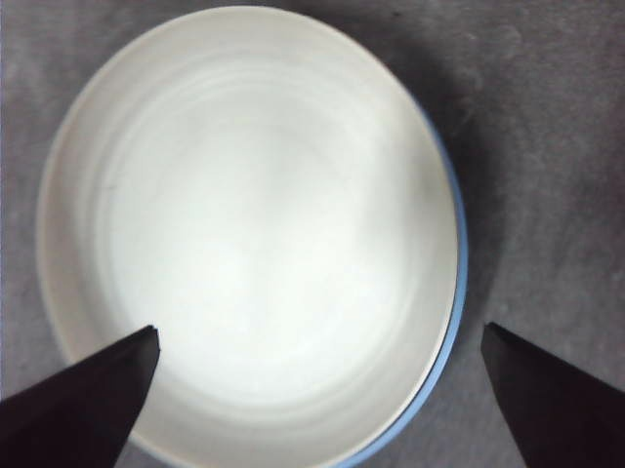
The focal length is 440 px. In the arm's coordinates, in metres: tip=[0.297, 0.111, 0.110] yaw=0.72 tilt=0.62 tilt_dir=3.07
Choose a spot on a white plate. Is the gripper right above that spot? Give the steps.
White plate: pixel (246, 199)
Spot straight below the gripper: (399, 310)
Gap right in the picture ≈ -0.078 m
Gap up in the picture ≈ 0.051 m
Picture right, in the arm's axes = (cos(yaw), sin(yaw)) = (cos(0.72), sin(0.72)) = (0.752, 0.659)
Picture up, in the arm's axes = (-sin(yaw), cos(yaw)) = (-0.659, 0.752)
Move = gap right × picture right + gap up × picture up = -0.078 × (0.752, 0.659) + 0.051 × (-0.659, 0.752) = (-0.092, -0.013) m
Goal = tip + move = (0.297, 0.111) + (-0.092, -0.013) = (0.205, 0.098) m
Distance to move = √((-0.092)² + (-0.013)²) = 0.093 m
Lined up (within 0.02 m)? 0.093 ≥ 0.02, so no
